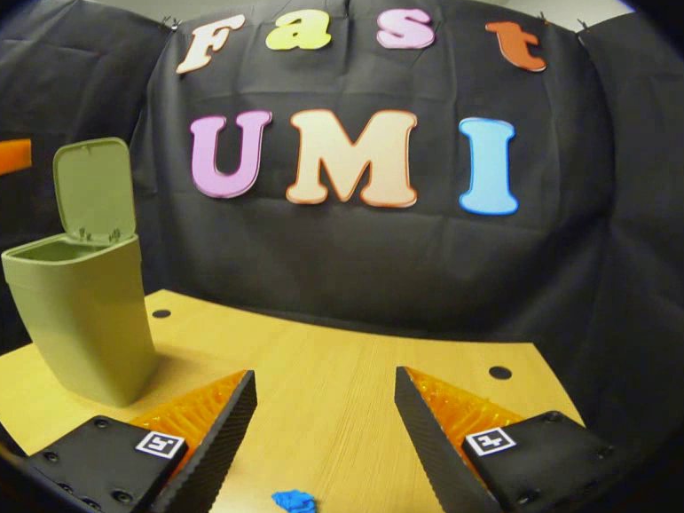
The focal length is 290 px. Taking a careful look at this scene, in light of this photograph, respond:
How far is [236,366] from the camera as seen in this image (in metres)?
0.516

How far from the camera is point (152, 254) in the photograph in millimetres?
1040

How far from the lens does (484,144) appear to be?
2.317 ft

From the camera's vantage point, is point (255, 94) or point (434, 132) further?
point (255, 94)

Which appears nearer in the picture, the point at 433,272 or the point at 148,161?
the point at 433,272

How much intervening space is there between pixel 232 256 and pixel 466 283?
749mm

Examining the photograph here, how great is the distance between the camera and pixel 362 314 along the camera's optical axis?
34.92 inches

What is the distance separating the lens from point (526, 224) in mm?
710

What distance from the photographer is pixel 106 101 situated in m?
0.787

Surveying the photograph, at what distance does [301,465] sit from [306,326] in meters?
0.464

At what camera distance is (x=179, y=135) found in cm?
93.5

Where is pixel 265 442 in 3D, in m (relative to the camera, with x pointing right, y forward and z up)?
(-0.104, 0.327, -0.300)

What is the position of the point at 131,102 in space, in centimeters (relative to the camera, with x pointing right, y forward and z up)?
(-95.9, 91.9, 84.2)

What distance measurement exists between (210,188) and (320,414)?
0.874m

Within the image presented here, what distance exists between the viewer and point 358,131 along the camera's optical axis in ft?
2.604

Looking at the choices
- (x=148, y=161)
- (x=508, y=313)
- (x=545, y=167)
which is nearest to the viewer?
(x=545, y=167)

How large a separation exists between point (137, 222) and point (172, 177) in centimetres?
29.6

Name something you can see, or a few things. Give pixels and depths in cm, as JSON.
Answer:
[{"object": "raised lid", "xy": [94, 189], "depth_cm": 37.9}]
